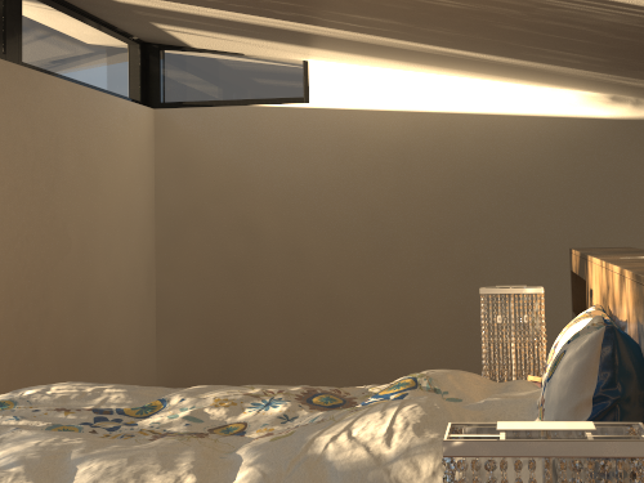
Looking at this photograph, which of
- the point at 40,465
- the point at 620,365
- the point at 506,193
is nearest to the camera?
the point at 620,365

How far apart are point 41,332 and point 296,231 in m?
2.28

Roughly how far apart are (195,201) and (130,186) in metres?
0.60

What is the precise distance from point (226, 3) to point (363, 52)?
1.40 metres

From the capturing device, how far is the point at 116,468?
250cm

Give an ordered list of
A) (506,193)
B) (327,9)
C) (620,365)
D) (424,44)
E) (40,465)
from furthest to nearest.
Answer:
(506,193)
(424,44)
(327,9)
(40,465)
(620,365)

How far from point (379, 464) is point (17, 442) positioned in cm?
101

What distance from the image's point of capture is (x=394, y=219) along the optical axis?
7.82 metres

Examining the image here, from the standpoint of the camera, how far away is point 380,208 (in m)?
7.83

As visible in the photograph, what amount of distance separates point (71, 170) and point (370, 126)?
87.3 inches

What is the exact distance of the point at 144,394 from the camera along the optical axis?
370 centimetres

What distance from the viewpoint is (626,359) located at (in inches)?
89.1

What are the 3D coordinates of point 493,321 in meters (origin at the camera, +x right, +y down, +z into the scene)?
(0.65, 0.30, 4.36)

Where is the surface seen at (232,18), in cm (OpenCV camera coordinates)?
(-52, -128, 648)

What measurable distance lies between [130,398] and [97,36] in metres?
4.10

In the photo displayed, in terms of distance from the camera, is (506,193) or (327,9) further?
(506,193)

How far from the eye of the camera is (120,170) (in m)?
7.38

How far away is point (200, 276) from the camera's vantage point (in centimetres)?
805

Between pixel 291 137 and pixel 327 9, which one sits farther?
pixel 291 137

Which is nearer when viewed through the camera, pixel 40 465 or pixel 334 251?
pixel 40 465

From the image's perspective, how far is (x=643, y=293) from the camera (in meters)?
2.69

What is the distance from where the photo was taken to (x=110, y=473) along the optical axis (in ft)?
8.09

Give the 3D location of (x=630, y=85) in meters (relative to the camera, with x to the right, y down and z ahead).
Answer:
(1.93, -0.97, 7.00)
